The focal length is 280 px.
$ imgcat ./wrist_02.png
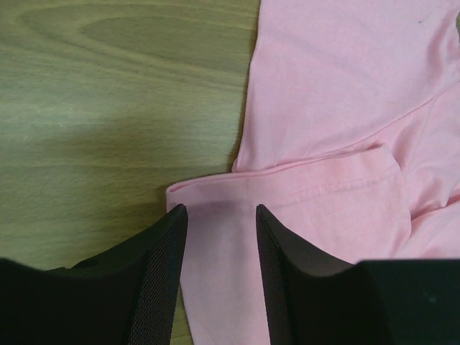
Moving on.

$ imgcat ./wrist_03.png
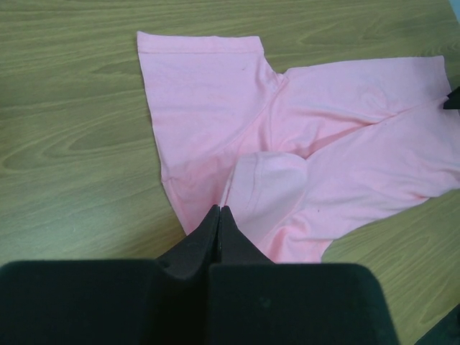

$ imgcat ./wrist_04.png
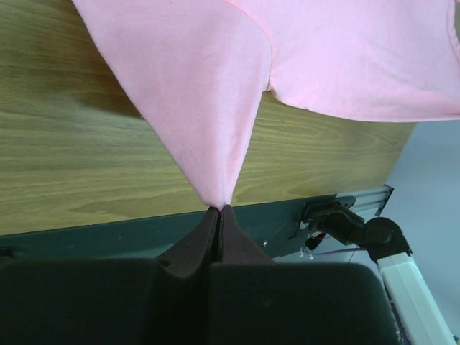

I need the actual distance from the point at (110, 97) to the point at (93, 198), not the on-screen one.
About 88 mm, straight-line.
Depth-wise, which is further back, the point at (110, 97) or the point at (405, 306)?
I think the point at (405, 306).
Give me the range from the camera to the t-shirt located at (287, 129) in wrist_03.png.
That's 383 mm.
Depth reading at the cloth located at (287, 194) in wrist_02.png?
Its depth is about 182 mm.
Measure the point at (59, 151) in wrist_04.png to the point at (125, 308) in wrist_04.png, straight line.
Close to 213 mm.
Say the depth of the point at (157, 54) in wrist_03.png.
Close to 337 mm.
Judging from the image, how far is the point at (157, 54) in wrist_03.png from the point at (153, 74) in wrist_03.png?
Somewhere around 27 mm.
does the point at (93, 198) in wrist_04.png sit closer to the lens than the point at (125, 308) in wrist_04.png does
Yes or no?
No.
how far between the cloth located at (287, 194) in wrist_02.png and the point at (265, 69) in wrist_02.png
Looks like 79 mm.
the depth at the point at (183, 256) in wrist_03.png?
80 mm, roughly.
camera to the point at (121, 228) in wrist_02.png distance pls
149 mm.
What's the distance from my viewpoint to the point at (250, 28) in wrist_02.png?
Maybe 164 mm.
